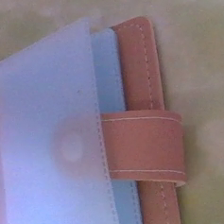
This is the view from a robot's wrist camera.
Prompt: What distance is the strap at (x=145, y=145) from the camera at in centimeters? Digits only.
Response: 11.1

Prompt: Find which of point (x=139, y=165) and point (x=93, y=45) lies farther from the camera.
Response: point (x=93, y=45)

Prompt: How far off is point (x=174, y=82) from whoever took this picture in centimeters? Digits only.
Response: 12.8

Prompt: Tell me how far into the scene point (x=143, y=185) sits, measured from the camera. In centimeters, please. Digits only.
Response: 12.1

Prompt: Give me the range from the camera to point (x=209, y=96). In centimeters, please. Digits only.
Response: 12.1

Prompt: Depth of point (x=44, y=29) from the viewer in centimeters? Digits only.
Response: 16.3

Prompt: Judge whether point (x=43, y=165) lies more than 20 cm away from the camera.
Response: No

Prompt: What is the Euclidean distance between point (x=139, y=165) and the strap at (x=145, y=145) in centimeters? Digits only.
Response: 0.6

